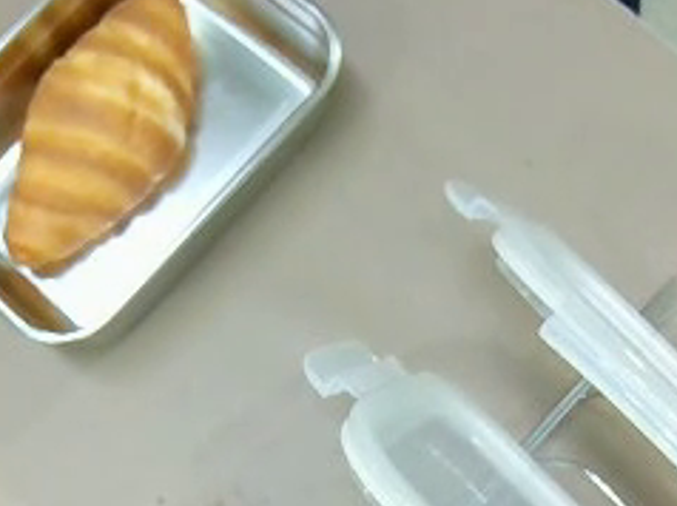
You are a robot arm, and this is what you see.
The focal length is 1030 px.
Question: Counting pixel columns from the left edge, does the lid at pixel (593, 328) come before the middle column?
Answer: no

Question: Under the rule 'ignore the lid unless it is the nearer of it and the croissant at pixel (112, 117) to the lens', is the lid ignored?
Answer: no

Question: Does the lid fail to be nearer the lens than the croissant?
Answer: no

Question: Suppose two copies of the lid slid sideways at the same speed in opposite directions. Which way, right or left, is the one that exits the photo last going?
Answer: left

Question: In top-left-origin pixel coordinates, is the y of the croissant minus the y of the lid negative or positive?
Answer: negative

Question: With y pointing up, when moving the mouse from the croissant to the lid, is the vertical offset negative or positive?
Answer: negative

